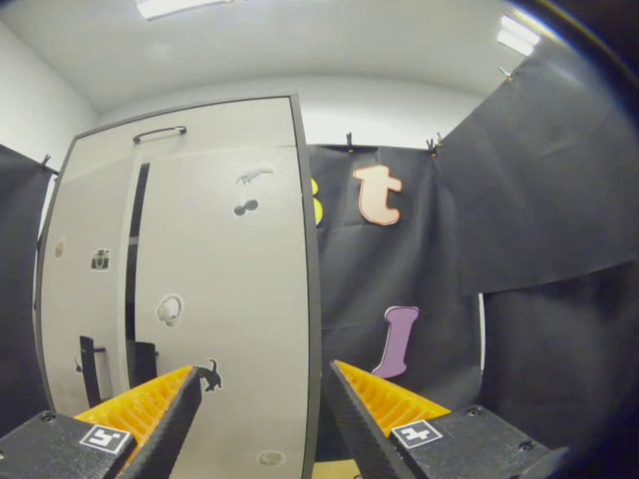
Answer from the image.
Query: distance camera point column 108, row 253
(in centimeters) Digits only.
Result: 32.9
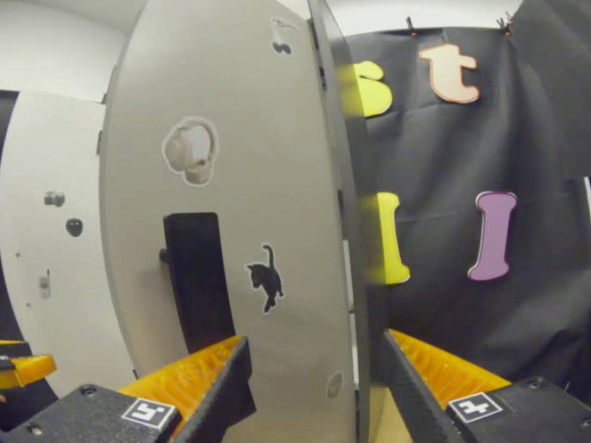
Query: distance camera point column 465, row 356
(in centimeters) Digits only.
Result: 70.6
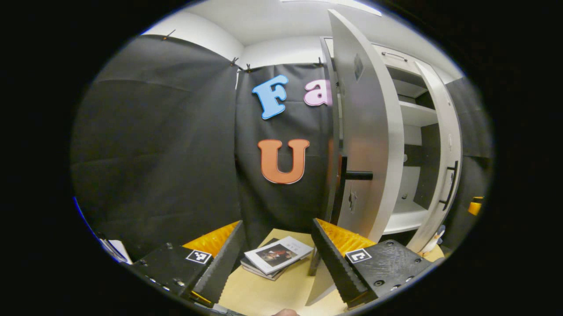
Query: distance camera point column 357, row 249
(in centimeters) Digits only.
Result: 6.6
